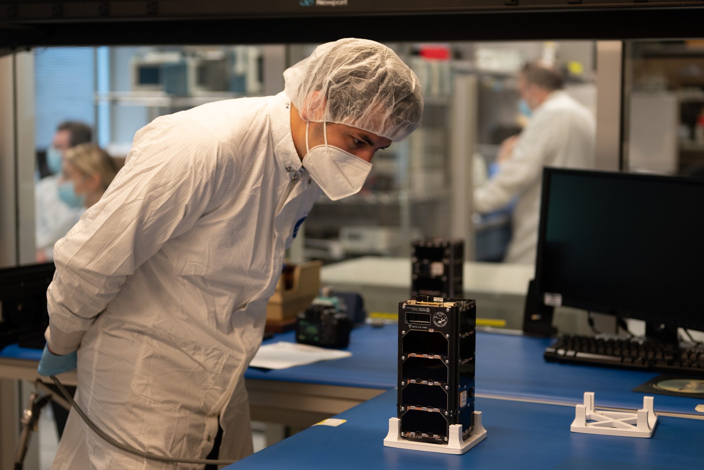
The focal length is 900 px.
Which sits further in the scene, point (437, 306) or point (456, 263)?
point (456, 263)

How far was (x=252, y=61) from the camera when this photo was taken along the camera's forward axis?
475 centimetres

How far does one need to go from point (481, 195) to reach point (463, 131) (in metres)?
0.94

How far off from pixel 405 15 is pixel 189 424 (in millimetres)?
1137

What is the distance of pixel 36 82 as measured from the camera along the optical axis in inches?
138

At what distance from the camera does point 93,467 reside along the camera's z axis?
194 centimetres

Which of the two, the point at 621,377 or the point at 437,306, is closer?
the point at 437,306

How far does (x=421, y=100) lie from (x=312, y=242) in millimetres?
3224

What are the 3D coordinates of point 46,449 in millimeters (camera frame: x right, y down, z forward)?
(-1419, 995, 4175)

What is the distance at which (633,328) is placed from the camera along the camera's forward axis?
2.98 m

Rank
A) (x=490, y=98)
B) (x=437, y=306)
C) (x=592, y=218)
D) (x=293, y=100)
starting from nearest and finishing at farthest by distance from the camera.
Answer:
(x=437, y=306), (x=293, y=100), (x=592, y=218), (x=490, y=98)

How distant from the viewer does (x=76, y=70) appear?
3.80 metres

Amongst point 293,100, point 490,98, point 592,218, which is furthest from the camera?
point 490,98

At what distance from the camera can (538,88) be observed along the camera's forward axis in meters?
4.96

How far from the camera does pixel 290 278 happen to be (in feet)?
9.24

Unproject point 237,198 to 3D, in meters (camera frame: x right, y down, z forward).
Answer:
(-0.24, -0.08, 1.91)

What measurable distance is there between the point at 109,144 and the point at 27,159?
1.34 metres

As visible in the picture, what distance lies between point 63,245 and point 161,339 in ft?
0.93

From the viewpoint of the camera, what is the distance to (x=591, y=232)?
2420mm

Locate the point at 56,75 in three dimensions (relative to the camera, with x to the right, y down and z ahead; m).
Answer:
(-1.20, -0.65, 3.65)

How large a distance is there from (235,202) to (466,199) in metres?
4.50

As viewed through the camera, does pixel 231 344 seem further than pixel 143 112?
No

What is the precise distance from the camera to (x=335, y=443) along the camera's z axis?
5.42ft
